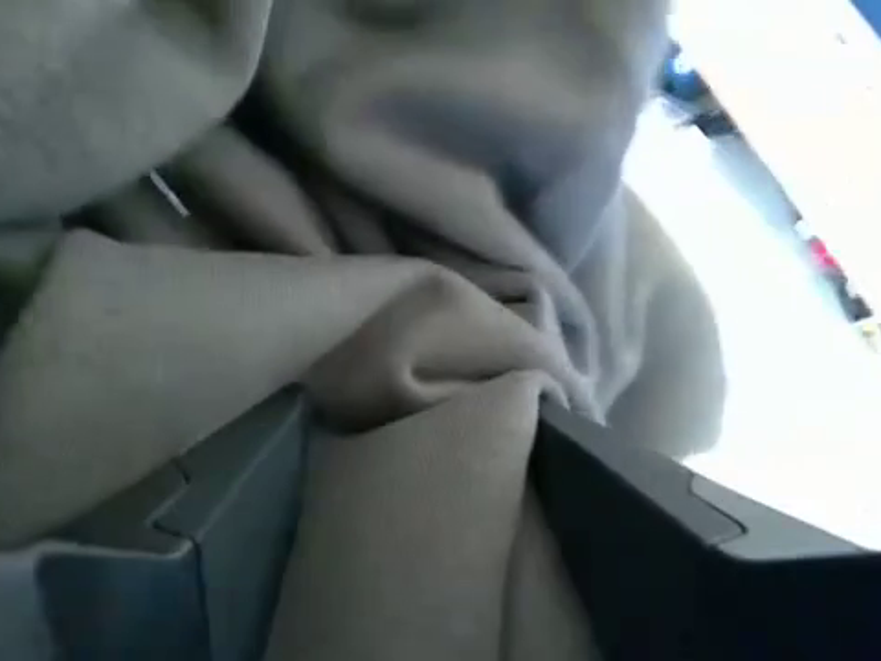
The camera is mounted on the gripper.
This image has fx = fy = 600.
Question: Vertical offset of the olive cloth at (413,397) w.r.t. gripper axis, end-effector frame.
Answer: Up by 1.3 cm

